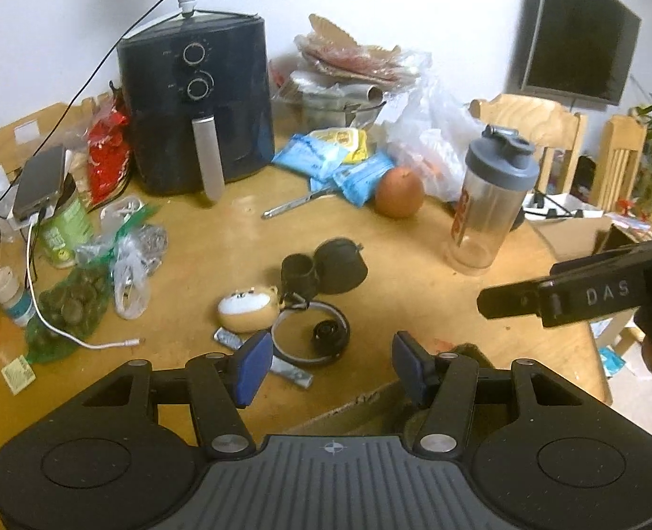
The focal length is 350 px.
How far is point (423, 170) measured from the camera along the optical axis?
1.894 ft

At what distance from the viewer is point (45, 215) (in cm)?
33.9

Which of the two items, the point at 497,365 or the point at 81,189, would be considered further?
the point at 81,189

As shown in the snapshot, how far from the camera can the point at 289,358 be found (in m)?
0.362

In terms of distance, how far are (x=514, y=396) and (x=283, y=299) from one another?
0.338 m

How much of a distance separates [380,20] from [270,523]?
3.465 ft

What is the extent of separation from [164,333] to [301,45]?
1.769 ft

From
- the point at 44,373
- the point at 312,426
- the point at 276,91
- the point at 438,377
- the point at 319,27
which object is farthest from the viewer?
the point at 276,91

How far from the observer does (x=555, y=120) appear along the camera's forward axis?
0.688 meters

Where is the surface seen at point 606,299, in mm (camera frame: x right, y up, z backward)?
(119, -15, -115)

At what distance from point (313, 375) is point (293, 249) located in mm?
195

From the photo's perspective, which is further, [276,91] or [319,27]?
[276,91]

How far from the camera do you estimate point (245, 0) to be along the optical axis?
2.150 ft

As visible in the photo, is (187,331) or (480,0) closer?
(187,331)

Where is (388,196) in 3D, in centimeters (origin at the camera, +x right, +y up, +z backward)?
(9.4, 10.3, -52.1)

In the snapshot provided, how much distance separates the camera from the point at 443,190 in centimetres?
56.7

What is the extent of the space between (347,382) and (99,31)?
2.921ft

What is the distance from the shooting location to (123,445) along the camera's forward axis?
55 mm

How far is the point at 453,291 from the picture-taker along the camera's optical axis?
0.446 m

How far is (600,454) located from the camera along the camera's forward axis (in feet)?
0.149

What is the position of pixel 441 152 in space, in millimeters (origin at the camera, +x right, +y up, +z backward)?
(181, 176, -513)

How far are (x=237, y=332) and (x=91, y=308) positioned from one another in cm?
19.3

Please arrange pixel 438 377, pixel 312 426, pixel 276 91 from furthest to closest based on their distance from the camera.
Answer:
pixel 276 91 → pixel 312 426 → pixel 438 377
